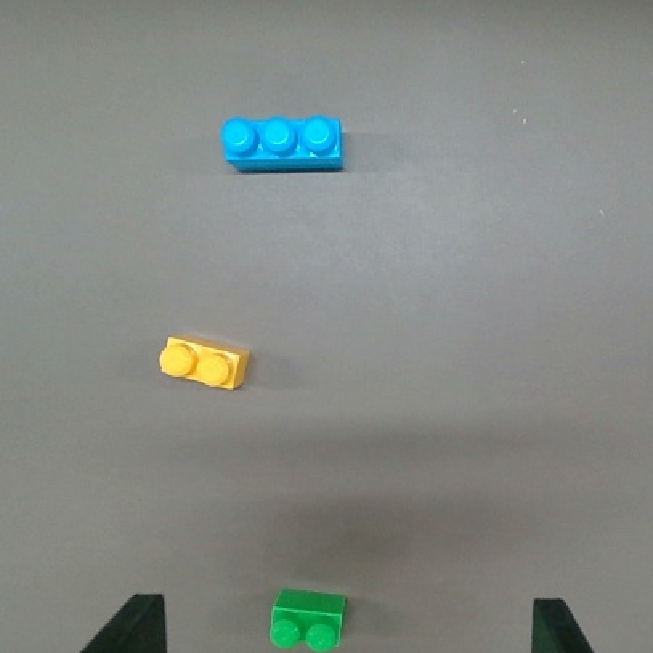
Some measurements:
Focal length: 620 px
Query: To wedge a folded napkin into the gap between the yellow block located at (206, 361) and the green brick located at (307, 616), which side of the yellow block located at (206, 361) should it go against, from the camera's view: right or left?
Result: right
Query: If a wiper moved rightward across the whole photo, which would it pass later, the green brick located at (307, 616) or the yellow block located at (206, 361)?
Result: the green brick
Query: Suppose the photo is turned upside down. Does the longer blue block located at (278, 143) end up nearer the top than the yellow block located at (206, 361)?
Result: no
